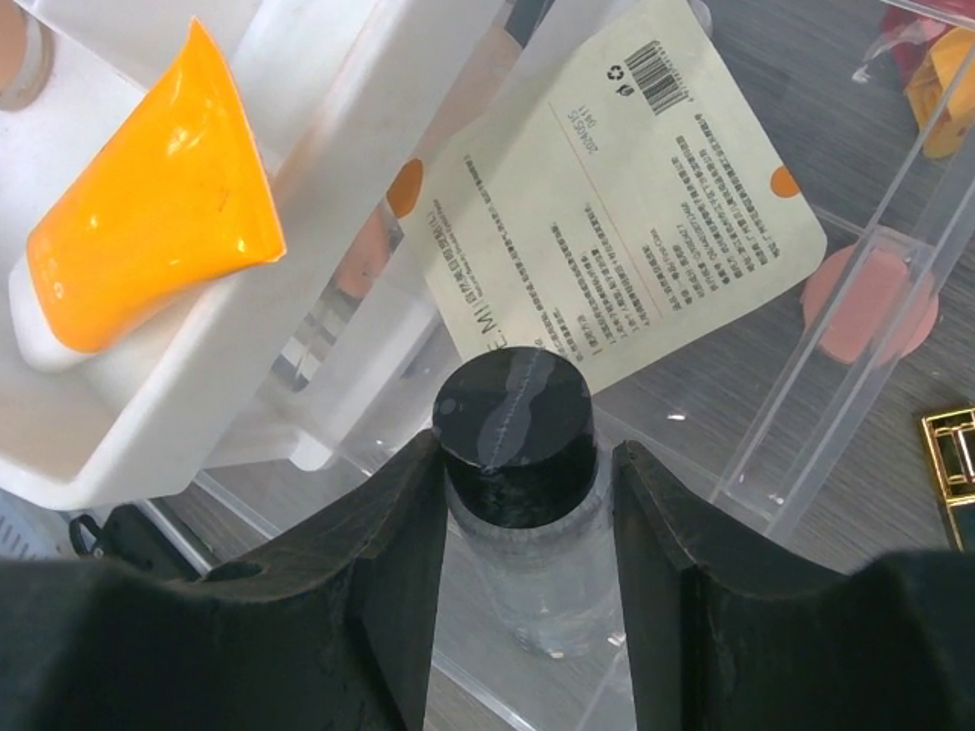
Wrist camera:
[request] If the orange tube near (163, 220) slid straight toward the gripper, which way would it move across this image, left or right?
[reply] right
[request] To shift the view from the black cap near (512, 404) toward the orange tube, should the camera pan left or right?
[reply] left
